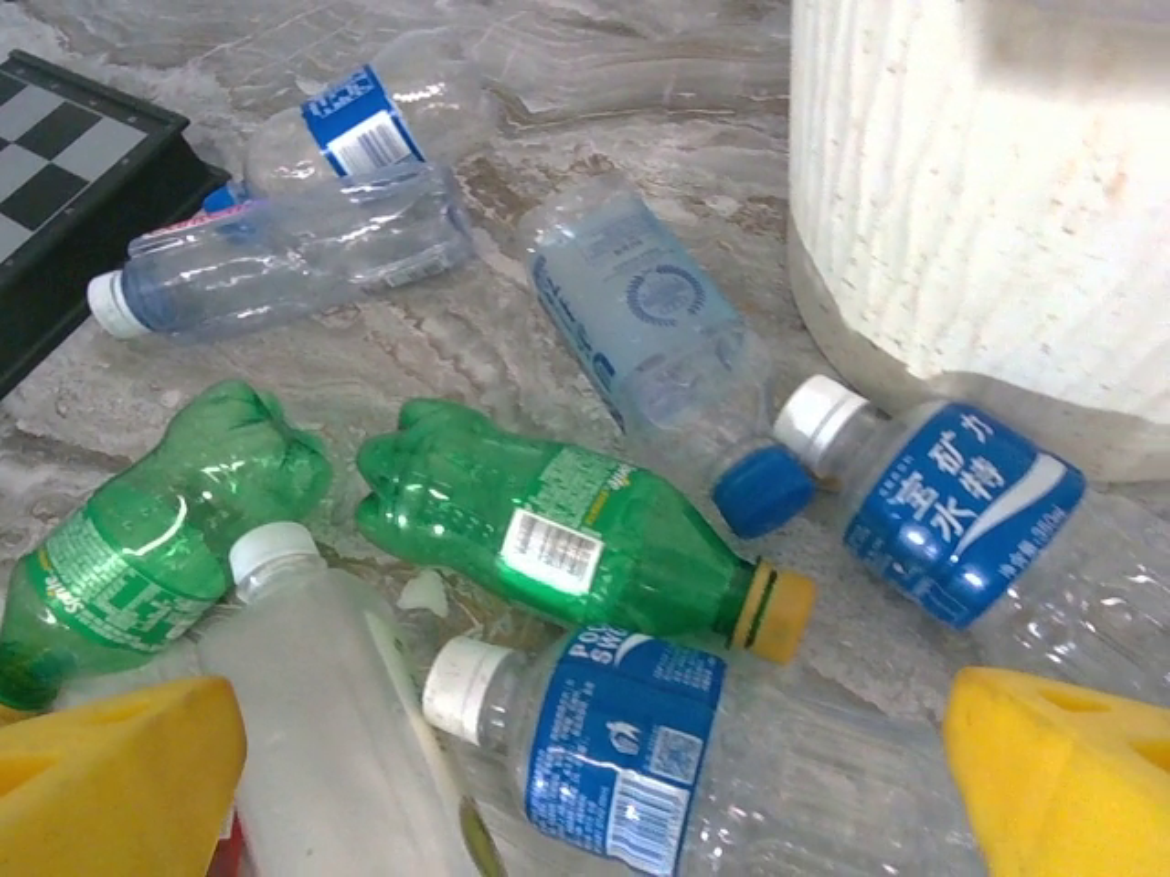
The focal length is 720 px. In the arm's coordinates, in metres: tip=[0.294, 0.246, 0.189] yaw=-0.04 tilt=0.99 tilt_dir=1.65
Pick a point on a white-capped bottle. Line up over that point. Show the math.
White-capped bottle: at (668, 759)
Going straight down, the gripper lands at: (670, 782)
Error right in the image ≈ 0.000 m
Error up in the image ≈ 0.005 m
Image right, in the arm's axes = (cos(yaw), sin(yaw)) = (cos(-0.04), sin(-0.04)) = (0.999, -0.040)
Image up, in the arm's axes = (-sin(yaw), cos(yaw)) = (0.040, 0.999)
Move = error right × image right + error up × image up = 0.000 × (0.999, -0.040) + 0.005 × (0.040, 0.999) = (0.000, 0.005) m
Target = tip + move = (0.294, 0.246) + (0.000, 0.005) = (0.294, 0.251) m
Distance to move = √(0.000² + 0.005²) = 0.005 m
Lined up before the move (within 0.02 m)? 0.005 < 0.02, so yes
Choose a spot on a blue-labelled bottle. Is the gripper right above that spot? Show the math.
Blue-labelled bottle: at (677, 364)
Going straight down, the gripper lands at: (670, 782)
Error right in the image ≈ 0.012 m
Error up in the image ≈ 0.133 m
Image right, in the arm's axes = (cos(yaw), sin(yaw)) = (cos(-0.04), sin(-0.04)) = (0.999, -0.040)
Image up, in the arm's axes = (-sin(yaw), cos(yaw)) = (0.040, 0.999)
Move = error right × image right + error up × image up = 0.012 × (0.999, -0.040) + 0.133 × (0.040, 0.999) = (0.017, 0.132) m
Target = tip + move = (0.294, 0.246) + (0.017, 0.132) = (0.311, 0.378) m
Distance to move = √(0.017² + 0.132²) = 0.133 m
Lined up (within 0.02 m)? 0.133 ≥ 0.02, so no
